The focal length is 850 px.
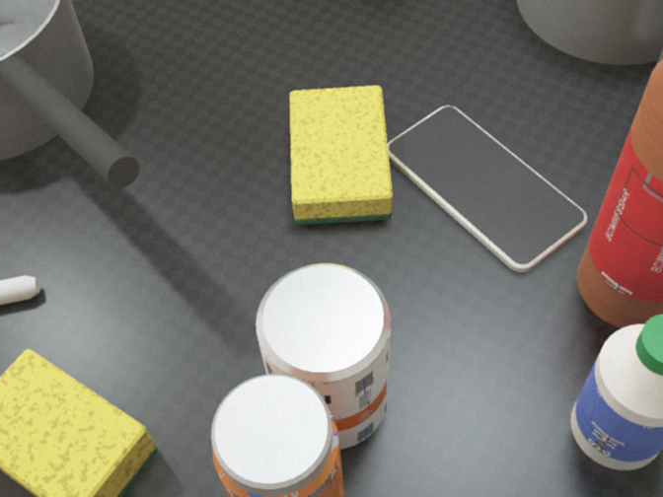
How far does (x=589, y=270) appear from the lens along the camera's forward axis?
566 mm

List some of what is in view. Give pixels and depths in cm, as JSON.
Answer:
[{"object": "bottle", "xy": [639, 391], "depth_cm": 45.0}, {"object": "plug", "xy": [1, 292], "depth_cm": 59.3}, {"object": "sponge", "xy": [55, 434], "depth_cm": 50.9}]

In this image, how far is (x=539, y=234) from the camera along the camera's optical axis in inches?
23.98

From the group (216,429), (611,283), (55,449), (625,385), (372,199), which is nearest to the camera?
(216,429)

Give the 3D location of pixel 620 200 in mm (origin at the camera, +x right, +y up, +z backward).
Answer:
(169, 28, -497)

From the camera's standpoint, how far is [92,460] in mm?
499

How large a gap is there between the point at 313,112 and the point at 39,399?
0.291 m

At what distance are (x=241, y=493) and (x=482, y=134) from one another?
37.2cm

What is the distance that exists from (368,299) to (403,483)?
0.429 feet

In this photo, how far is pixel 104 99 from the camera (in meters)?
0.713

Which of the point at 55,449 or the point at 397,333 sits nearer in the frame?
the point at 55,449

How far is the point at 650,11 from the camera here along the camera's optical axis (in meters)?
0.659

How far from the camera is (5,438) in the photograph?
50.9cm

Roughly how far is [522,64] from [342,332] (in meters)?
0.360

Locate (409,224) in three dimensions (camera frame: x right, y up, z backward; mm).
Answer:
(58, 18, -629)

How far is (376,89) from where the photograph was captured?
2.183 feet

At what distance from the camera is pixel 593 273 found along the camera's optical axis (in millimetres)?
560
